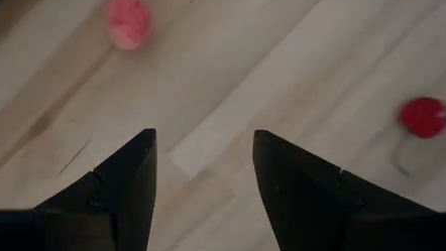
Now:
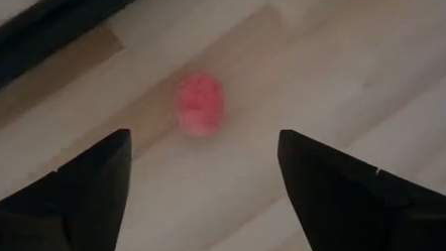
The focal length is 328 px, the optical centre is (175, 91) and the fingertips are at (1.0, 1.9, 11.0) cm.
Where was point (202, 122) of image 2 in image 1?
[132, 35]
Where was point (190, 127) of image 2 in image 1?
[121, 41]
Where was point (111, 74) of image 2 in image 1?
[49, 11]
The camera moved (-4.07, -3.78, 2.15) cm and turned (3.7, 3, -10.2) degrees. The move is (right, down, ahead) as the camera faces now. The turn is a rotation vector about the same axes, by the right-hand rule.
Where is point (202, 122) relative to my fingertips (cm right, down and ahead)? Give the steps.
In image 1: (132, 35)
Lens distortion: small
Corrected for the turn = (132, 35) rotated by (-3.7, -3, 10.2) degrees = (124, 48)
Parallax in x = 124 - 202 = -78 px
Pixels from centre = 124 - 175 = -51 px
Depth = (focal length * move right - pixels from centre * move ahead) / parallax = (328 * (-4.07) - (-51) * 2.15) / (-78) = (-1334.96 - (-109.65)) / (-78) = -1225.31 / (-78) = 15.7 cm
Right of the camera = (x - centre x) * depth / focal length = (202 - 175) * 15.7 / 328 = 1.3 cm
Down from the camera = (y - centre y) * depth / focal length = (122 - 91) * 15.7 / 328 = 1.5 cm
Offset = (right, down, depth) - fingertips = (1.3, 1.5, 15.7) - (1.0, 1.9, 11.0) = (0.3, -0.4, 4.7) cm
Between the fingers? no
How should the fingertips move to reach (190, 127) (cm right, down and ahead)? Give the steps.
In image 1: (121, 41)
Lens distortion: small
Corrected for the turn = (121, 41) rotated by (-3.7, -3, 10.2) degrees = (112, 52)
Parallax in x = 112 - 190 = -78 px
Pixels from centre = 112 - 175 = -63 px
Depth = (focal length * move right - pixels from centre * move ahead) / parallax = (328 * (-4.07) - (-63) * 2.15) / (-78) = (-1334.96 - (-135.45)) / (-78) = -1199.51 / (-78) = 15.4 cm
Right of the camera = (x - centre x) * depth / focal length = (190 - 175) * 15.4 / 328 = 0.7 cm
Down from the camera = (y - centre y) * depth / focal length = (127 - 91) * 15.4 / 328 = 1.7 cm
Offset = (right, down, depth) - fingertips = (0.7, 1.7, 15.4) - (1.0, 1.9, 11.0) = (-0.3, -0.2, 4.4) cm
Between the fingers? no
